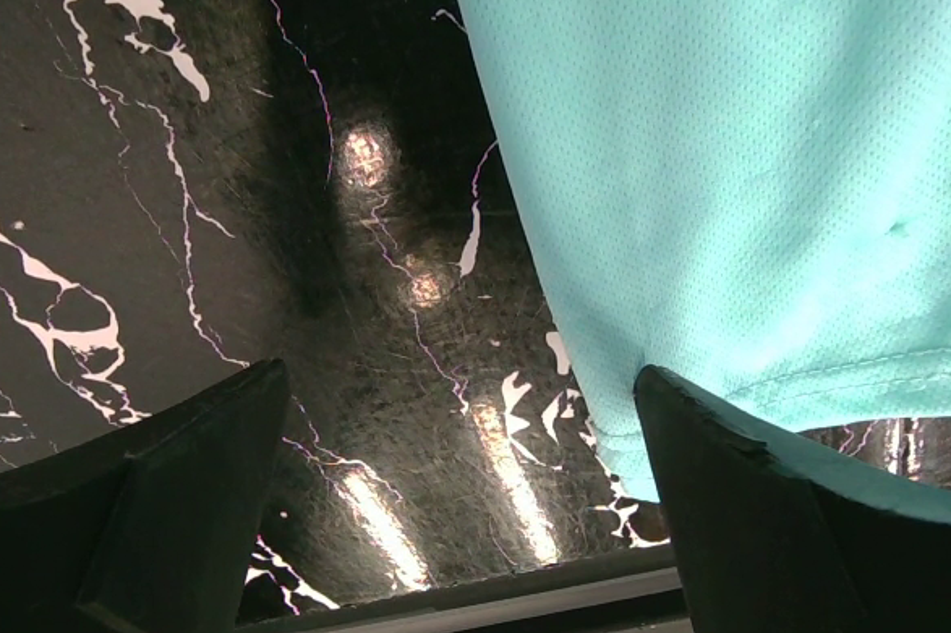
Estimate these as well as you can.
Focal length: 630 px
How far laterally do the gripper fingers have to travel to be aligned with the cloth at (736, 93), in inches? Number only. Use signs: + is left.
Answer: -2.1
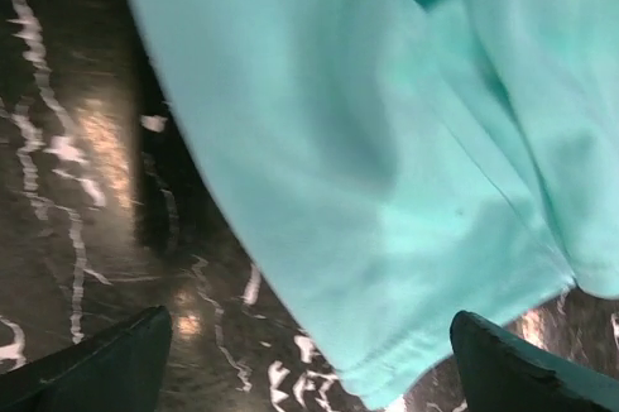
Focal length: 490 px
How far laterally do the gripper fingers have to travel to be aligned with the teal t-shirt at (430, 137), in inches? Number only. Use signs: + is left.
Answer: -1.7
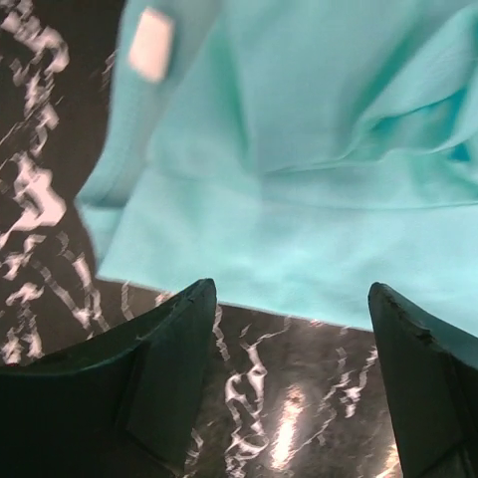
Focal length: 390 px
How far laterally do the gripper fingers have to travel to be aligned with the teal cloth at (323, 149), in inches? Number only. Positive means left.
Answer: -0.6
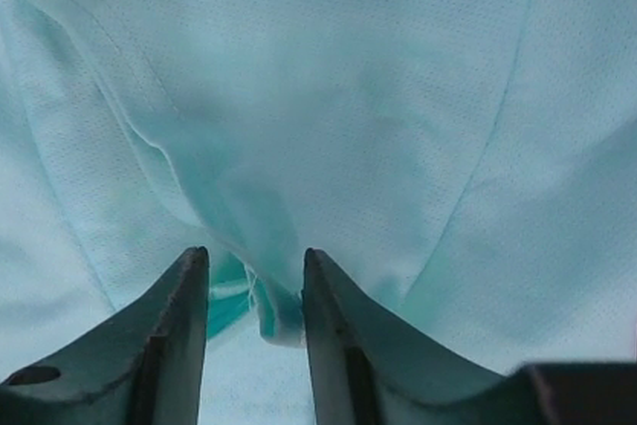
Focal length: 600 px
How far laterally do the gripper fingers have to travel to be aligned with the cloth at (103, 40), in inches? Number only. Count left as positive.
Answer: 1.7
